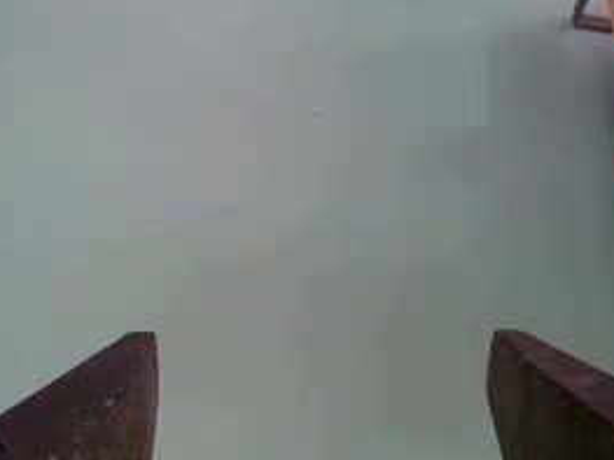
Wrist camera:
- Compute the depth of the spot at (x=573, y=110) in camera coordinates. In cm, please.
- 39.4 cm
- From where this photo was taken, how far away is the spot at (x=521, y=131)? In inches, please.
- 15.1 in
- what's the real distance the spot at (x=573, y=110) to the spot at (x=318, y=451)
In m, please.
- 0.225 m
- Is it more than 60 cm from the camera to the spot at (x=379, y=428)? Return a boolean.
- false
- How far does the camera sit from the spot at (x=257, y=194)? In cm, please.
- 34.6 cm
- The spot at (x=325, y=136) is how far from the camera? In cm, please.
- 37.0 cm
